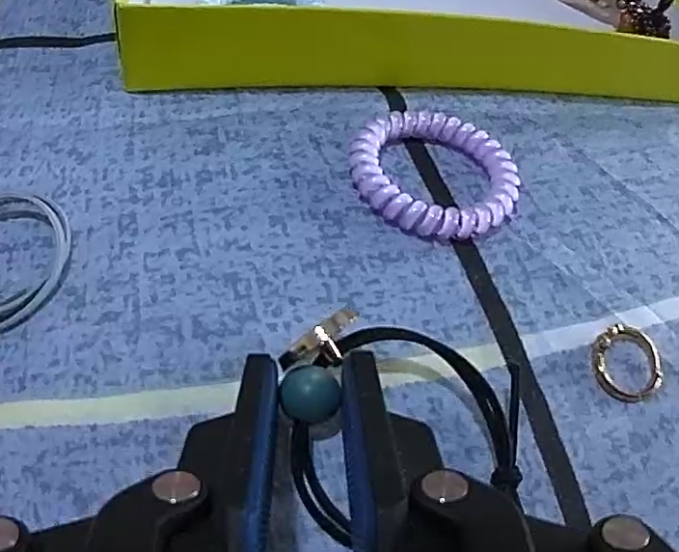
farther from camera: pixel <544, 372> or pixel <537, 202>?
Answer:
That's pixel <537, 202>.
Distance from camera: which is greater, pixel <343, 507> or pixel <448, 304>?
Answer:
That would be pixel <448, 304>.
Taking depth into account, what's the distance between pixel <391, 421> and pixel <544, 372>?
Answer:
Straight line: 65 millimeters.
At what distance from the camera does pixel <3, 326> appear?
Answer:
133 millimeters or so.
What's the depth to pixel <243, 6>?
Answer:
Around 170 millimeters.
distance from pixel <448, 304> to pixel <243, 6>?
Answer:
110 millimeters
